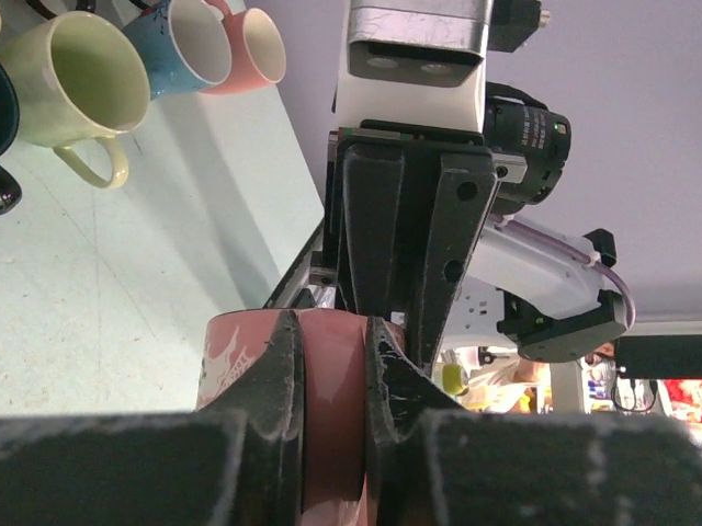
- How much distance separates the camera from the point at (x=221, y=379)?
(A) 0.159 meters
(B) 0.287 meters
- (A)
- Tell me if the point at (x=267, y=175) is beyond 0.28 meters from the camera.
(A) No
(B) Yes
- (B)
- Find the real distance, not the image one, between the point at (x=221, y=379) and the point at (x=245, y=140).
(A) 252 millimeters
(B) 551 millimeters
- (B)
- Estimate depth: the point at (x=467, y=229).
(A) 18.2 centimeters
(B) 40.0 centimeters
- (A)
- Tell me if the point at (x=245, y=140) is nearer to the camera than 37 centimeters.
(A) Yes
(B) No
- (B)
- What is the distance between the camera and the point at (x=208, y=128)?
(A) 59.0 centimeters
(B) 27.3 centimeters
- (A)
